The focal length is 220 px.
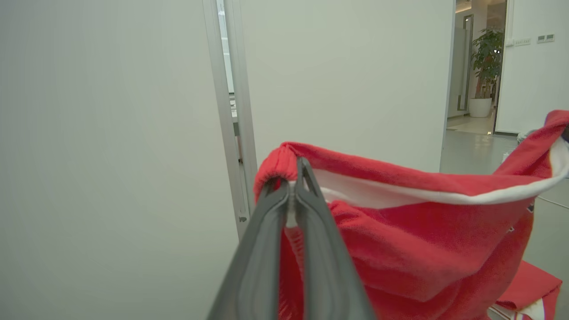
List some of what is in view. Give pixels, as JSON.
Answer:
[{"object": "potted plant", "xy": [486, 58]}]

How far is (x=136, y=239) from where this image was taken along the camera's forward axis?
495 millimetres

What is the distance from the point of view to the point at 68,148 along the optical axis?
16.16 inches

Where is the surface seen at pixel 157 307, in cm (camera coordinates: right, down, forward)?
(-33.7, 40.9, 54.2)

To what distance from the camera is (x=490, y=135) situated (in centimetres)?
298.5

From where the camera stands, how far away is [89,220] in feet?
1.457

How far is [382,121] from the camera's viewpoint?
0.827 meters

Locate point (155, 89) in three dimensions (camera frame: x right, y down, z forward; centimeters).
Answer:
(-28.6, -13.9, 46.7)

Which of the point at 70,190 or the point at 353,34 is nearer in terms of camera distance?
the point at 70,190

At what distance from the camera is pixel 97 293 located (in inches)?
18.57

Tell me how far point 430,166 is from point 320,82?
2.500 ft

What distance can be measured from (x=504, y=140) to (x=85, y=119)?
13.151 ft

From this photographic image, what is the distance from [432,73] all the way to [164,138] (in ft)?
3.495

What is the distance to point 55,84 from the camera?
0.387m

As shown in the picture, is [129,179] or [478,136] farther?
[478,136]

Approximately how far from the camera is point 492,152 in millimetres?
2394

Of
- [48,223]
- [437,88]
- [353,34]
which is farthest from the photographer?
[437,88]

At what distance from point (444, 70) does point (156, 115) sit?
1.165 metres
